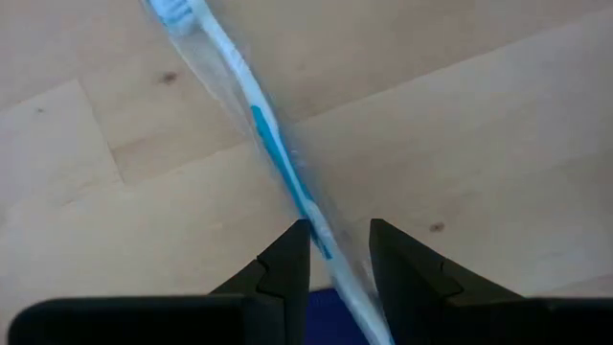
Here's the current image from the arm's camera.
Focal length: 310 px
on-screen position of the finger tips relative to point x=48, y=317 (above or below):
above
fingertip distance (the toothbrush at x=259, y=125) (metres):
0.05
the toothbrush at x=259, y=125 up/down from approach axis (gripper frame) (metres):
up by 0.04
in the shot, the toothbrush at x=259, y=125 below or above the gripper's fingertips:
above
